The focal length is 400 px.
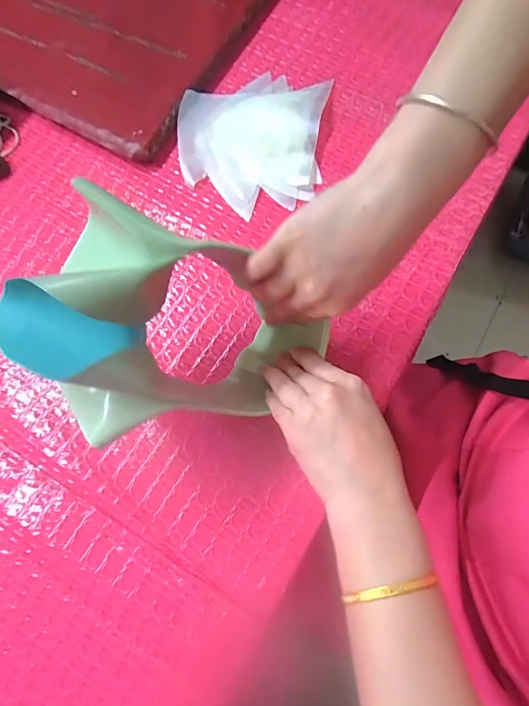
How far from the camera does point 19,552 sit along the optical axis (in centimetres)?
31.7

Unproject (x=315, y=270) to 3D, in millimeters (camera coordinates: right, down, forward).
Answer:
(30, -46, 234)

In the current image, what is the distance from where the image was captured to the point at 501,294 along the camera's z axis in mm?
1161

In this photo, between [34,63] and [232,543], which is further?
[34,63]

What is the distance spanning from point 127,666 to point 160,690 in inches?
1.20

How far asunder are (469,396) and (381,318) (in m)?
0.157

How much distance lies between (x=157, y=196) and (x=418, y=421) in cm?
36.2

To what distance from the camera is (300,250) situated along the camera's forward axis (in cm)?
23.2

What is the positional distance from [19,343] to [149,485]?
5.97 inches

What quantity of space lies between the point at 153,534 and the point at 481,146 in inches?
13.04

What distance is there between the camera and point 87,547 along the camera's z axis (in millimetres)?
311

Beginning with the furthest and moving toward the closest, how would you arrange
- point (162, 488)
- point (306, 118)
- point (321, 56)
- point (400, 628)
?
point (321, 56), point (306, 118), point (162, 488), point (400, 628)

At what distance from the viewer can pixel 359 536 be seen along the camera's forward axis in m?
0.211

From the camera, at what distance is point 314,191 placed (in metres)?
0.398

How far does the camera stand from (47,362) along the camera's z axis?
229mm

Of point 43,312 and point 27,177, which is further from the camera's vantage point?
point 27,177

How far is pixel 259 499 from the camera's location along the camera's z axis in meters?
0.308

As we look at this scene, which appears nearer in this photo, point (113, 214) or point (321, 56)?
point (113, 214)

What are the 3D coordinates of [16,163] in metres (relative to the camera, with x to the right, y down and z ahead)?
(-0.260, -0.197, 0.459)

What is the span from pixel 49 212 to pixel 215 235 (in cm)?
17.7

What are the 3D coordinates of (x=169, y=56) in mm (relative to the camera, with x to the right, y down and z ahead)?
(-98, -309, 455)

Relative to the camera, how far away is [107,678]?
281mm

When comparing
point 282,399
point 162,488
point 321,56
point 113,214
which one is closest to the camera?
point 113,214
